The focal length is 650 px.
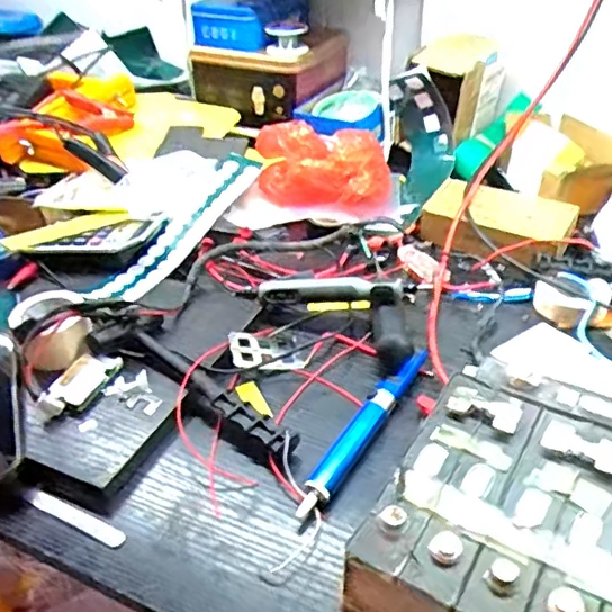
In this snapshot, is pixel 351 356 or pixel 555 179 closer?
pixel 351 356

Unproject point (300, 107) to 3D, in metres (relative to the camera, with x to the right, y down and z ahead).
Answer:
(-0.007, -0.269, 0.876)

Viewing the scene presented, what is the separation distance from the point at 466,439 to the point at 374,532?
85mm

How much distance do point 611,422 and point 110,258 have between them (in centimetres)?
50.0

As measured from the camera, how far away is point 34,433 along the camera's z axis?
503 millimetres

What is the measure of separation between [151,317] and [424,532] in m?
0.339

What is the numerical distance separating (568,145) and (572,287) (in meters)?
0.196

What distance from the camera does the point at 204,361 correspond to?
55.2 cm

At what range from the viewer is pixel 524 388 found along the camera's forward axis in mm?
399

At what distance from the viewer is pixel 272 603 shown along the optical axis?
395mm

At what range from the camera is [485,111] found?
2.803ft

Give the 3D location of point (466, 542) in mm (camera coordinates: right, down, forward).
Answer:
(78, 115, 313)

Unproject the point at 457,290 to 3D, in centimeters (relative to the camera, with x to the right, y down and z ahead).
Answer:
(15.2, -1.5, 64.9)

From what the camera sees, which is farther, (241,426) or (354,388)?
(354,388)

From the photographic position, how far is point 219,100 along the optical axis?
94.0cm

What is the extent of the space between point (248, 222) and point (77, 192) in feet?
0.653

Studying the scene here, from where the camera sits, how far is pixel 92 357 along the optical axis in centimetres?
54.3

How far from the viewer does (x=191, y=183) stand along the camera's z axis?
73.3 cm

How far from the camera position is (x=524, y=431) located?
1.216 feet

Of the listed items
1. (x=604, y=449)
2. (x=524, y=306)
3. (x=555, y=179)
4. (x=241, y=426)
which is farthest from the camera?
(x=555, y=179)

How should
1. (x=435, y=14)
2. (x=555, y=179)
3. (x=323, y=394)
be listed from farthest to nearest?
(x=435, y=14), (x=555, y=179), (x=323, y=394)

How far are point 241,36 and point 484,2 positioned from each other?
356 millimetres

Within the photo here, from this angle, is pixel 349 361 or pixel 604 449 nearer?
pixel 604 449
